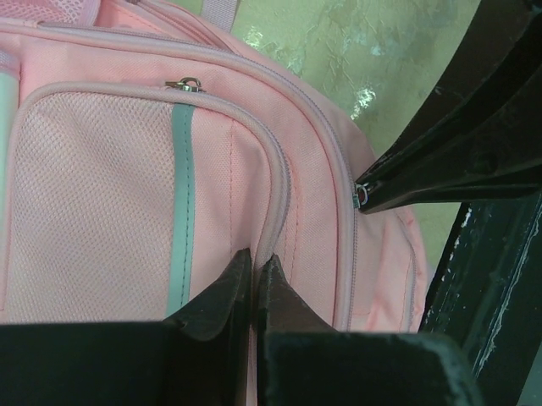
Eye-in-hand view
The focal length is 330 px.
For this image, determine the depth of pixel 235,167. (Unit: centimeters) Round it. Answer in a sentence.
In camera coordinates, pixel 235,167 has a depth of 14 centimeters.
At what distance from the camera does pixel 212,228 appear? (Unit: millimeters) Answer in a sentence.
The range from the camera to pixel 212,228 is 145 millimeters.
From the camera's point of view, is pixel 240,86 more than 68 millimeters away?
Yep
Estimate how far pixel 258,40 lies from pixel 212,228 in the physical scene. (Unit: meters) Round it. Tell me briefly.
Straight-line distance, pixel 212,228 to pixel 258,40: 0.19 meters.
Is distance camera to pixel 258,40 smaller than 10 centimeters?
Nope
